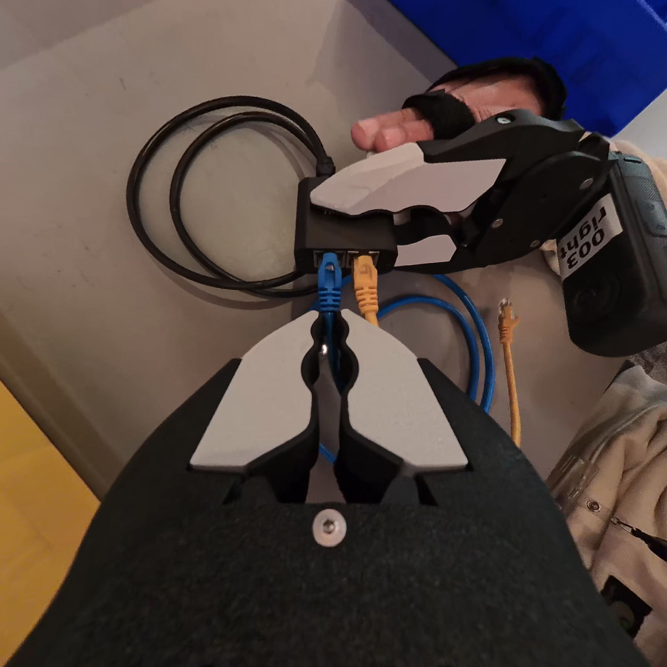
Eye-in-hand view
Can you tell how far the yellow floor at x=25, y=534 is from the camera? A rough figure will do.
12 cm.
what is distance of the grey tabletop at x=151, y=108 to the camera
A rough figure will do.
21 cm.
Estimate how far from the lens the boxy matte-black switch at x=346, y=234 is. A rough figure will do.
14 cm.
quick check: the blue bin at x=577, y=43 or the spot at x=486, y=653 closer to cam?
The spot at x=486, y=653.
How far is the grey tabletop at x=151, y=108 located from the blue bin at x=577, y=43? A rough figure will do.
32 cm.
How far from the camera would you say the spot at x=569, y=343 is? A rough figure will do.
27 cm.
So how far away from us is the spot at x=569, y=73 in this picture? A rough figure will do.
23 cm.
